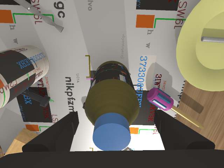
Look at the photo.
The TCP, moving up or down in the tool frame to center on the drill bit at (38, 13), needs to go 97mm up.
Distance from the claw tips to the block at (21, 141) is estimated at 219mm.
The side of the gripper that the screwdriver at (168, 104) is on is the right.
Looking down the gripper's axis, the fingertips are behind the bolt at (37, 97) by 92mm.
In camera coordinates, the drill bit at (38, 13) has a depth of 182mm.
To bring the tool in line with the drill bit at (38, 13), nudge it left.
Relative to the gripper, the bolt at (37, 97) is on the left.
